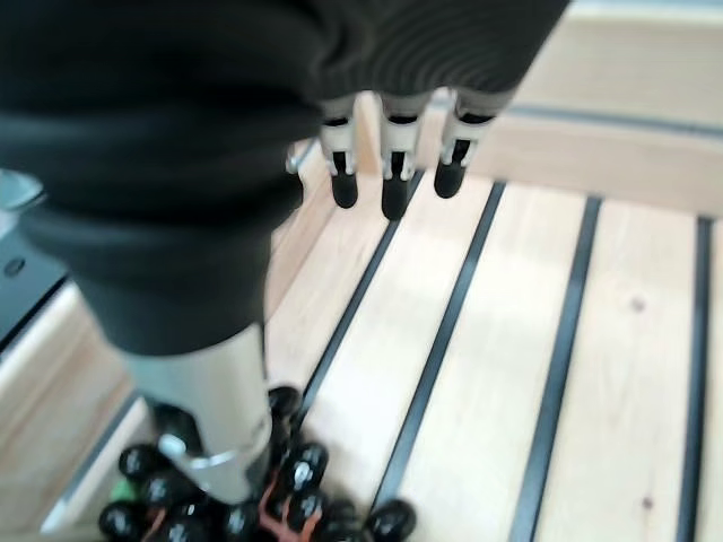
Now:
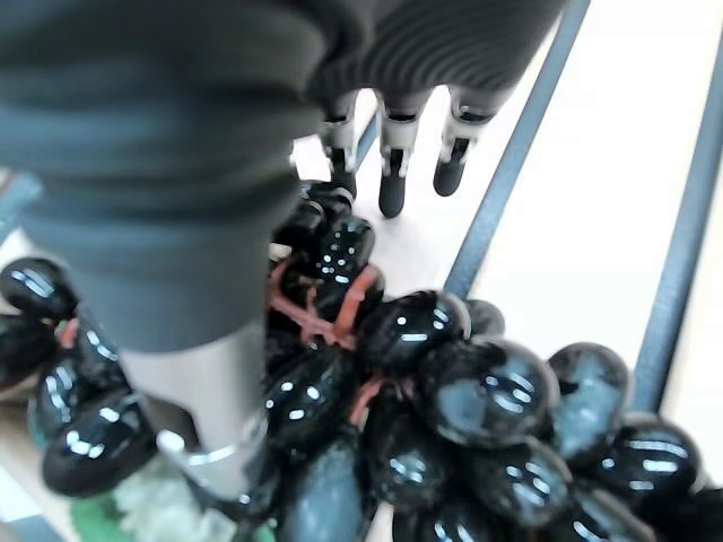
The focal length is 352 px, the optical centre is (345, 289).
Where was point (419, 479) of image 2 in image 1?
out of view
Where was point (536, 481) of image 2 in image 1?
out of view
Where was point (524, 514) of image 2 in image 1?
out of view
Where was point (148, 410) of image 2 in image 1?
on the gripper
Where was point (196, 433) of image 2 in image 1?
on the gripper
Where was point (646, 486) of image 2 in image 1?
out of view
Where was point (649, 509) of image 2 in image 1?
out of view
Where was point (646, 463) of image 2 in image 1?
out of view
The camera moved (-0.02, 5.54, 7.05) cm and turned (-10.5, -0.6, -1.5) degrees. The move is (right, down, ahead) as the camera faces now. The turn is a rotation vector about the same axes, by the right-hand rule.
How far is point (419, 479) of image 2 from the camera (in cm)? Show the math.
Match in image 1: out of view, so can't triangulate
Estimated depth ≈ 8.2 cm
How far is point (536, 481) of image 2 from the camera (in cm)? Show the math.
Match in image 1: out of view, so can't triangulate
Estimated depth ≈ 7.6 cm
